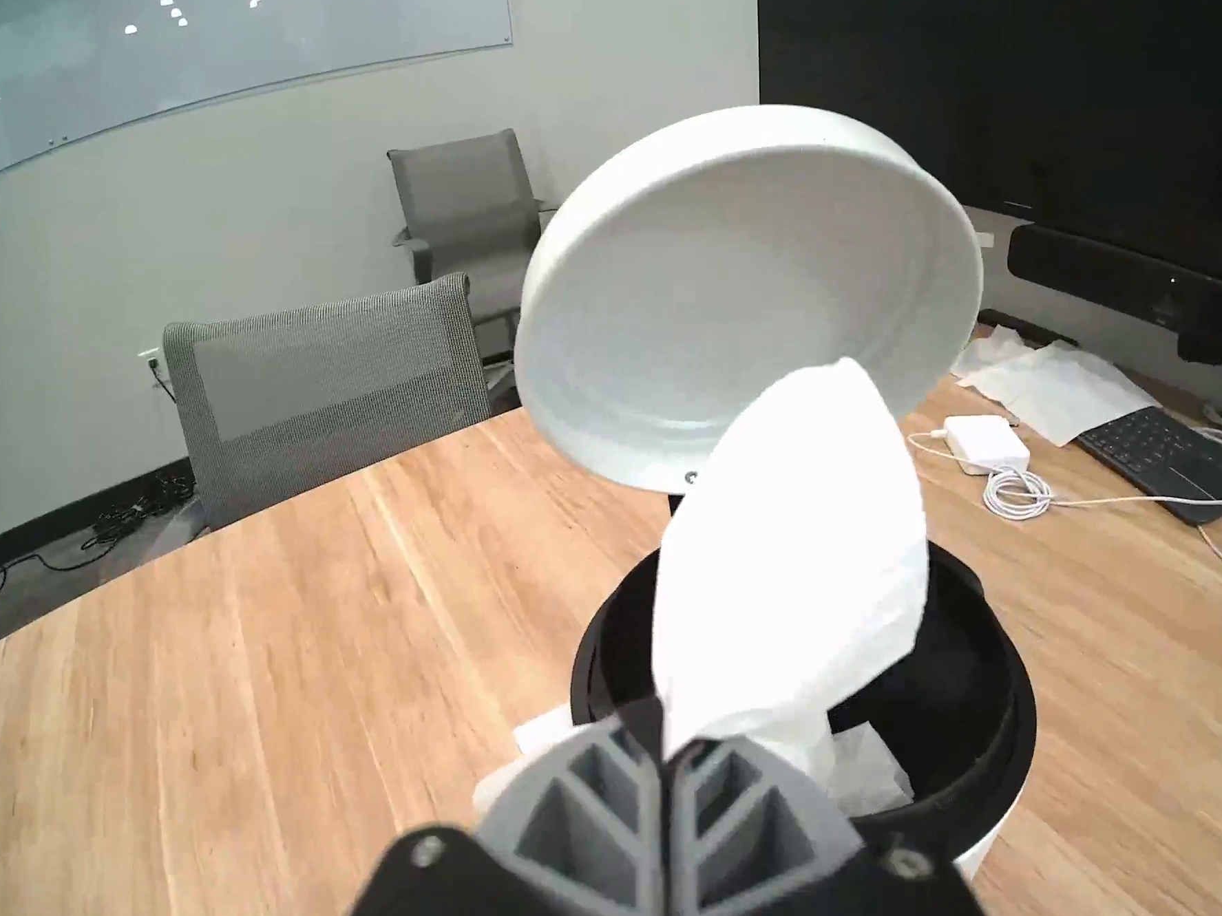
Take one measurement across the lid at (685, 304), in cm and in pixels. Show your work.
Physical span ~ 15.5 cm
Opposite edges: (515, 364), (962, 208)
Span in the image = sqrt((962 - 515)**2 + (364 - 208)**2) = 473 px
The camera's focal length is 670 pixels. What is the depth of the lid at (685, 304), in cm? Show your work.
Distance from the camera = focal length * physical span / span in the image = 670 * 15.5 / 473 = 22.0 cm
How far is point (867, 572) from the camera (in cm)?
12.4
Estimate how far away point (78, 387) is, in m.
1.920
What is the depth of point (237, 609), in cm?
64.1
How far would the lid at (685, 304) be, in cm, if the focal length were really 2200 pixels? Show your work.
Distance from the camera = focal length * physical span / span in the image = 2200 * 15.5 / 473 = 72.1 cm
